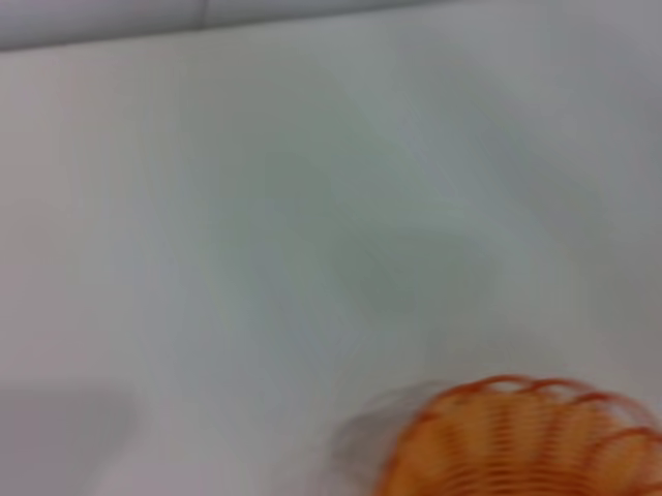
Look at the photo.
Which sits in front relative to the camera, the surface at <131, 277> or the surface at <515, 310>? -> The surface at <131, 277>
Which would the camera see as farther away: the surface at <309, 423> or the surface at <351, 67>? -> The surface at <351, 67>
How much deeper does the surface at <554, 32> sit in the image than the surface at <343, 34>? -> 90 mm
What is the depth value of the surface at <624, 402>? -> 357 mm
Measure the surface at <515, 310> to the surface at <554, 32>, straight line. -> 279 mm
